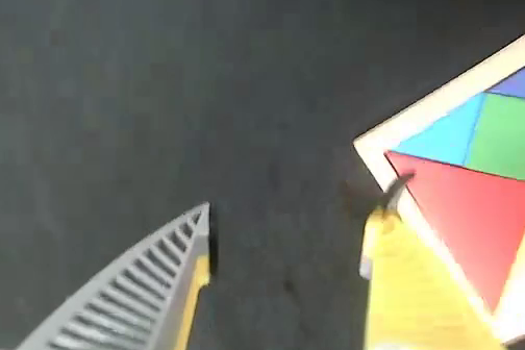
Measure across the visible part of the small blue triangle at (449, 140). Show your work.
Physical span ≈ 2.2 cm
Edge pixels: (437, 121), (464, 162)
Span in pixels = √((464 − 437)² + (162 − 121)²) = 49 px
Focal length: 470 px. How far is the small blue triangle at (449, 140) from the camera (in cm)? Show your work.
Distance = focal length × physical span / span in pixels = 470 × 2.2 / 49 = 21.1 cm
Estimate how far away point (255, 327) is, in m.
0.260
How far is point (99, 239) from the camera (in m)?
0.278
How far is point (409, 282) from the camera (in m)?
0.098
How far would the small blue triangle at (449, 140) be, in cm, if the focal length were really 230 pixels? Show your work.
Distance = focal length × physical span / span in pixels = 230 × 2.2 / 49 = 10.3 cm
